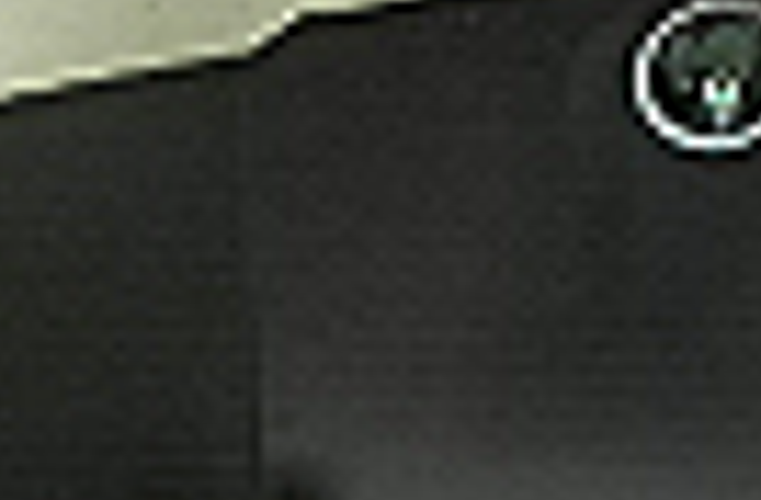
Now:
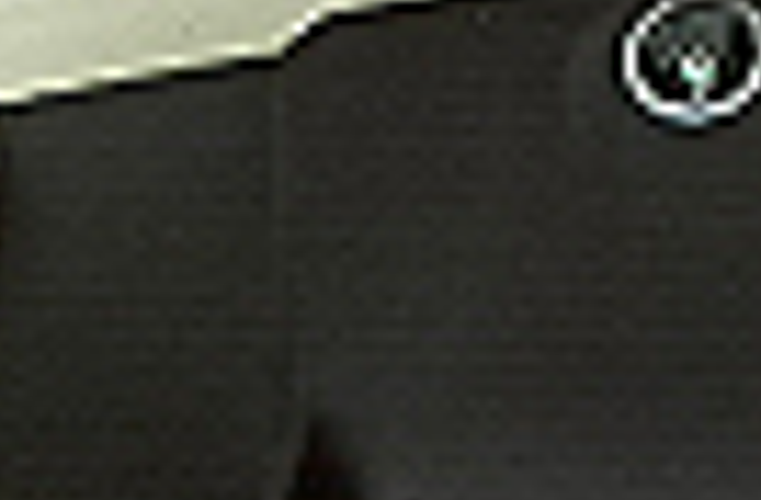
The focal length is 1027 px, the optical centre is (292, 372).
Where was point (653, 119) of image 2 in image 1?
[668, 145]
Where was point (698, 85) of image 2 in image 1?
[721, 109]
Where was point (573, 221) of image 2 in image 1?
[579, 266]
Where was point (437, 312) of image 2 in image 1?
[426, 371]
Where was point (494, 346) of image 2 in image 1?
[491, 410]
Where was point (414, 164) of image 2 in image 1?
[398, 199]
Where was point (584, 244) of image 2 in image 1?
[592, 292]
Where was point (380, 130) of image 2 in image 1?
[359, 159]
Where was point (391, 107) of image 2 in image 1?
[371, 132]
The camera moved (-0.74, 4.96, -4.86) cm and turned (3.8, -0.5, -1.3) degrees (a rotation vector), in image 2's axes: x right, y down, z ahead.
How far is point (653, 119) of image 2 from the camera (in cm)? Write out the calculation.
Same point in image 1: (668, 145)
Lens distortion: small
Corrected for the turn = (668, 145) rotated by (-3.8, 0.5, 1.3) degrees = (678, 223)
Parallax in y = 223 - 119 = 104 px
Pixels from centre = 223 - 372 = -149 px
Depth = (focal length · move down - pixels from centre · move ahead) / parallax = (1027 · 4.96 - (-149) · (-4.86)) / 104 = (5093.92 - 724.14) / 104 = 4369.78 / 104 = 42.0 cm
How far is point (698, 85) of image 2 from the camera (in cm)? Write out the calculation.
Same point in image 1: (721, 109)
Lens distortion: small
Corrected for the turn = (721, 109) rotated by (-3.8, 0.5, 1.3) degrees = (730, 189)
Parallax in y = 189 - 85 = 104 px
Pixels from centre = 189 - 372 = -183 px
Depth = (focal length · move down - pixels from centre · move ahead) / parallax = (1027 · 4.96 - (-183) · (-4.86)) / 104 = (5093.92 - 889.38) / 104 = 4204.54 / 104 = 40.4 cm
